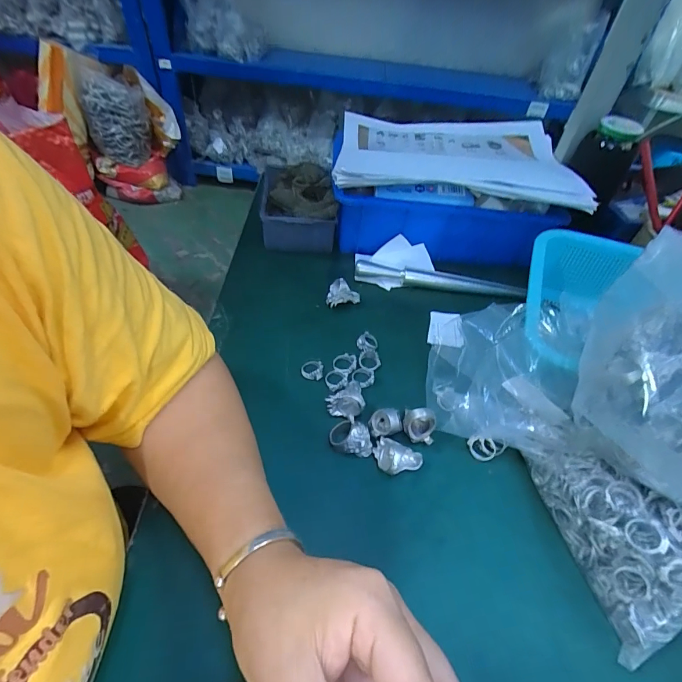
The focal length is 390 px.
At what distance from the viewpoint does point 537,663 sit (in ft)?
0.812

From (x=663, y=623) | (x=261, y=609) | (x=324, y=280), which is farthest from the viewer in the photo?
(x=324, y=280)

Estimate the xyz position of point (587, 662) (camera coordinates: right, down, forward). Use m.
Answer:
(0.159, 0.207, 0.252)

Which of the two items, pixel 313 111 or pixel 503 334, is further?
pixel 313 111

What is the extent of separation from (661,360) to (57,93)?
8.970ft

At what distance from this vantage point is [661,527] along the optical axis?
25.0cm

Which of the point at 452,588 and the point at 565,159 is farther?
the point at 565,159

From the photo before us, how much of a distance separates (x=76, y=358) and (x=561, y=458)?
1.064 ft

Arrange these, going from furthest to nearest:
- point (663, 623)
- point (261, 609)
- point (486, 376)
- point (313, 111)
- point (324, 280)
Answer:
point (313, 111)
point (324, 280)
point (486, 376)
point (663, 623)
point (261, 609)

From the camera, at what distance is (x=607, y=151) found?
0.471m

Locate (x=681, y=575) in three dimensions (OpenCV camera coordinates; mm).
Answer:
(213, 147, 244)

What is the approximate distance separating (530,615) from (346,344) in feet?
0.869

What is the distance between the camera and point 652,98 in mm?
1387

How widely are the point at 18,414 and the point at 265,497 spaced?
0.439 ft

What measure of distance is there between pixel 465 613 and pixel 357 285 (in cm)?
34.6

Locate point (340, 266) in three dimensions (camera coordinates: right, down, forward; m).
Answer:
(-0.001, -0.094, 0.490)

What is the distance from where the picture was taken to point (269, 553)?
0.198 meters

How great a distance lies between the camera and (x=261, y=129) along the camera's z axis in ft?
7.644

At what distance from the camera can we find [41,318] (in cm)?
15.4

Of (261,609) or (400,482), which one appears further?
(400,482)

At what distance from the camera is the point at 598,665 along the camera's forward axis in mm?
251

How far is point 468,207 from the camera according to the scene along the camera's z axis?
1.544ft
